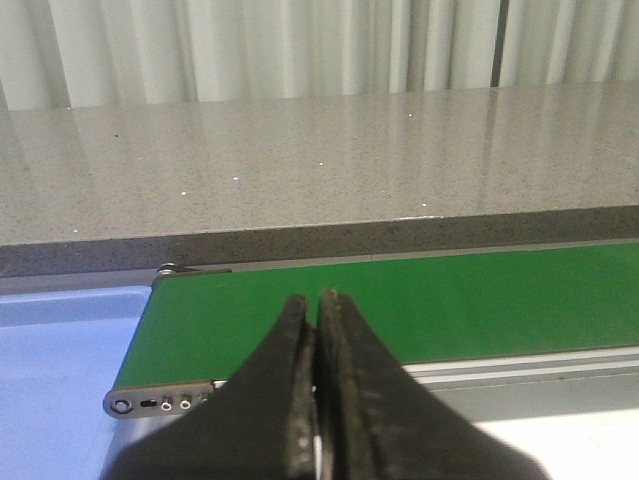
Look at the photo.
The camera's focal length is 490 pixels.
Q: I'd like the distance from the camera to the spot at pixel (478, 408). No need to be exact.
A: 43 cm
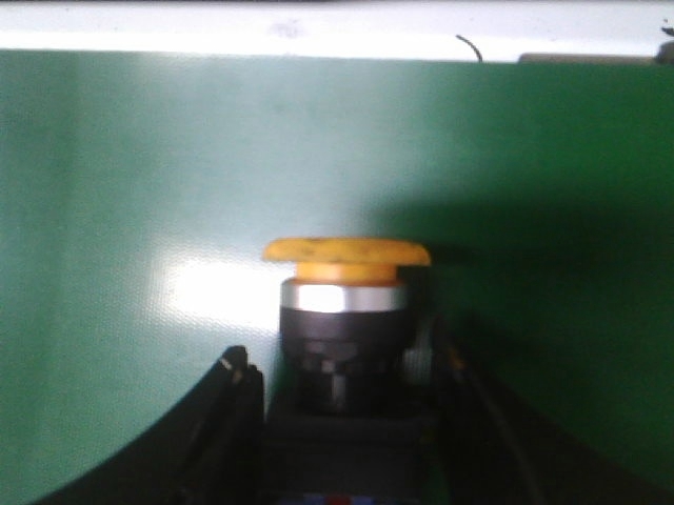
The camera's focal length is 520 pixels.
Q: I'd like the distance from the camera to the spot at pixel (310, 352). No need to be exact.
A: 10 cm
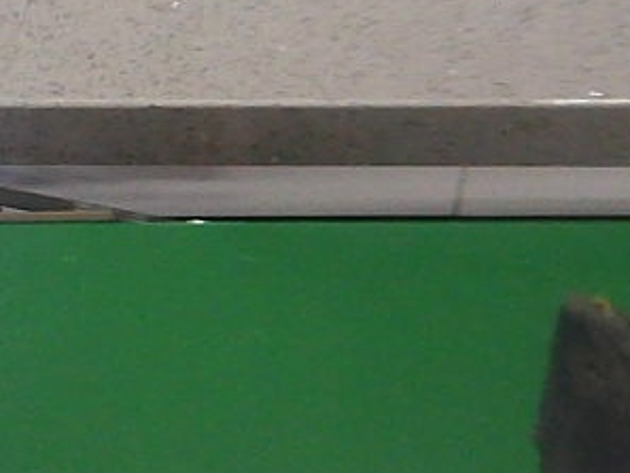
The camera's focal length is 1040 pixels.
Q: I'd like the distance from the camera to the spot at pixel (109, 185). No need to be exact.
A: 48 cm
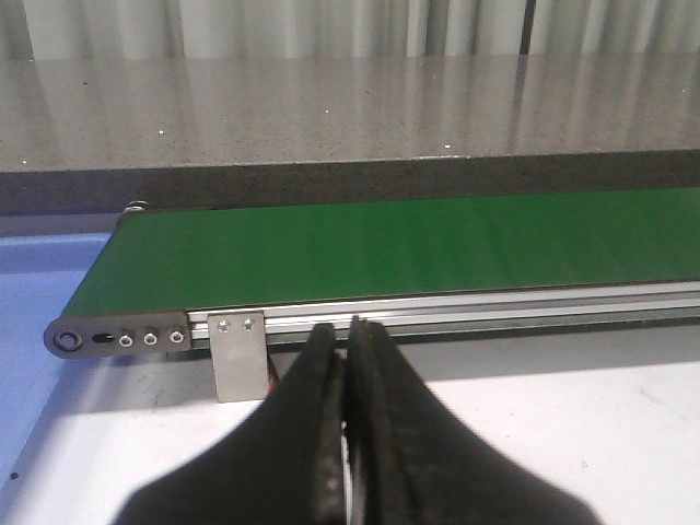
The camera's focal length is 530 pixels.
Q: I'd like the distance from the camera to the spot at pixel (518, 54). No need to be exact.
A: 114 cm
